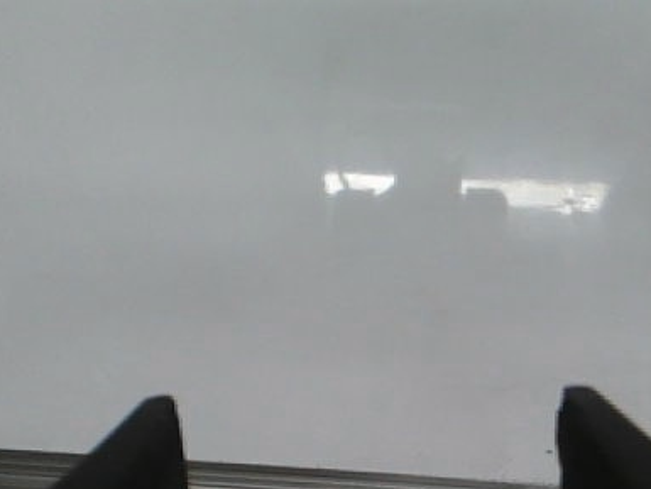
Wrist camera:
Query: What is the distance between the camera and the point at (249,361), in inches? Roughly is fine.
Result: 11
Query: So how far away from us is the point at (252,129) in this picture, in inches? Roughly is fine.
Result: 11
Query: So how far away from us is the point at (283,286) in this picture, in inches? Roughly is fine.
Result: 11
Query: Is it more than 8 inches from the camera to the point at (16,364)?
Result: Yep.
